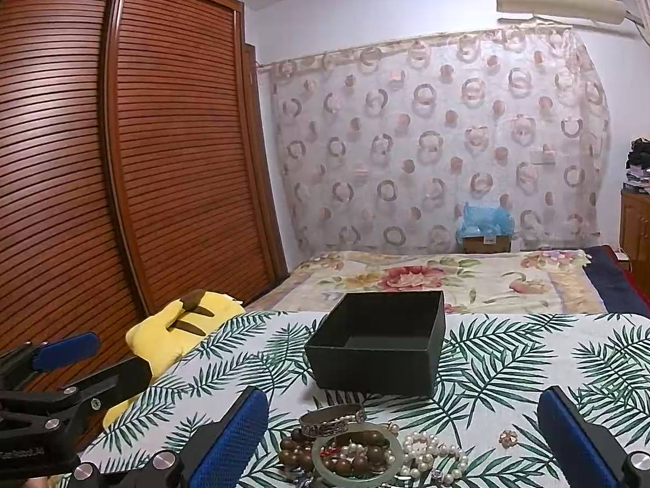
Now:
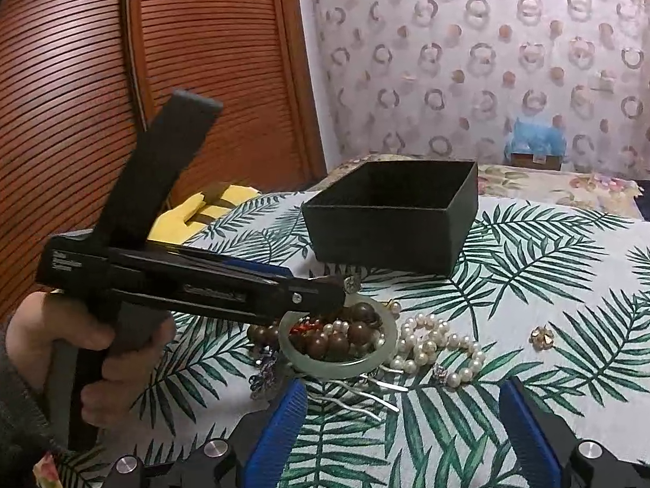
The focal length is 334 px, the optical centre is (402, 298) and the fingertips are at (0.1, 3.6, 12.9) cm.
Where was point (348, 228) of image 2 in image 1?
[345, 365]
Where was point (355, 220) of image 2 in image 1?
[351, 359]
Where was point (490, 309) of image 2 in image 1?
[466, 421]
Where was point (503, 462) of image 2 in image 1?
out of view
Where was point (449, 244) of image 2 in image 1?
[429, 374]
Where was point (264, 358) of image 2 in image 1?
[298, 476]
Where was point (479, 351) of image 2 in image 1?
[464, 455]
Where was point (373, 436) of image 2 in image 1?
out of view
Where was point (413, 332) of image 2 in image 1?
[412, 447]
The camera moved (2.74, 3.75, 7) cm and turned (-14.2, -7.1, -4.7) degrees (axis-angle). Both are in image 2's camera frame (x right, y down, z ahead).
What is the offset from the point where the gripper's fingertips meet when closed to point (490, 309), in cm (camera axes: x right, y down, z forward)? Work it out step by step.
In image 1: (466, 421)
Lens distortion: too large to triangulate
Depth ~ 22.5 cm
Right of the camera = (x - centre x) * depth / focal length = (490 - 402) * 22.5 / 334 = 5.9 cm
Down from the camera = (y - centre y) * depth / focal length = (309 - 298) * 22.5 / 334 = 0.7 cm
From the fingertips = (right, down, depth) - fingertips = (5.9, 0.7, 22.5) - (0.1, 3.6, 12.9) = (5.8, -2.9, 9.6) cm
Would the fingertips close on that exact spot? no
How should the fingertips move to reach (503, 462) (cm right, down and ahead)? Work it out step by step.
In image 1: out of view, so can't triangulate
Depth ~ 14.0 cm
Right of the camera ~ 4.8 cm
Down from the camera ~ 7.8 cm
From the fingertips = (right, down, depth) - fingertips = (4.8, 7.8, 14.0) - (0.1, 3.6, 12.9) = (4.7, 4.2, 1.1) cm
Would the fingertips close on that exact spot? no
